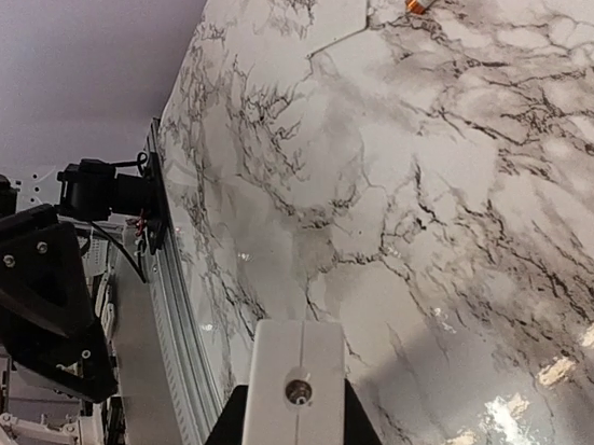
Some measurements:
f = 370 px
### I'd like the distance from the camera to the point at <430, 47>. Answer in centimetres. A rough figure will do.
The point at <430, 47> lies at roughly 16 centimeters from the camera.

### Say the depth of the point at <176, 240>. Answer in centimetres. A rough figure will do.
Measured from the camera, the point at <176, 240> is 44 centimeters away.

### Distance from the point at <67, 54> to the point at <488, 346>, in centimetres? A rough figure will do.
The distance separating the point at <488, 346> and the point at <67, 54> is roughly 71 centimeters.

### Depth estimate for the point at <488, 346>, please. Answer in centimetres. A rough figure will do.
The z-distance from the camera to the point at <488, 346> is 12 centimeters.

